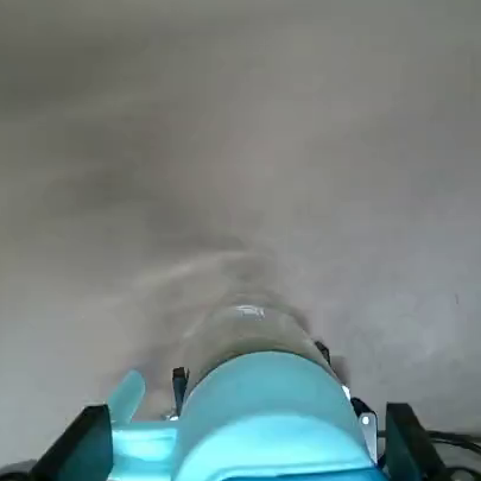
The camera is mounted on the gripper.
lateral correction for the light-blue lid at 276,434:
right by 0.009 m
